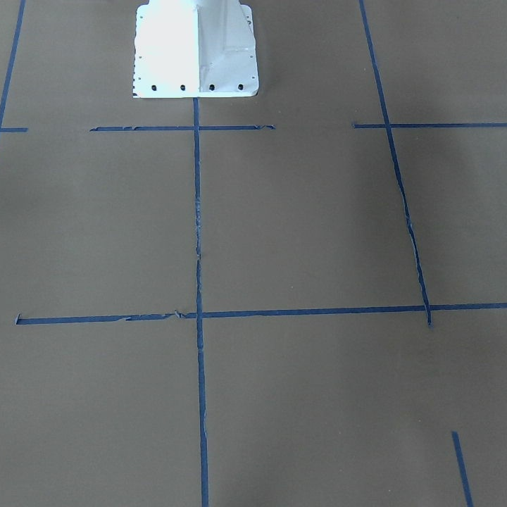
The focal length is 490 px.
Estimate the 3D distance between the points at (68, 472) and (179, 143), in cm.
61.9
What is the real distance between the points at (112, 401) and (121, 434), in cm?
5.3
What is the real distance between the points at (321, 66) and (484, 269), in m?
0.551
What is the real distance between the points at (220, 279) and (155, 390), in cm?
21.7
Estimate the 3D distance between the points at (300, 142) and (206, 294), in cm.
38.2
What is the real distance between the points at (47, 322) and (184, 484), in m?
0.345
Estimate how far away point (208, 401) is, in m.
0.778
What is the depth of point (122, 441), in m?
0.750
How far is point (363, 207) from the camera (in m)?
0.937
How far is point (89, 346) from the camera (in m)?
0.805
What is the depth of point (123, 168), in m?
0.951
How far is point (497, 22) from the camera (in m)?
1.170
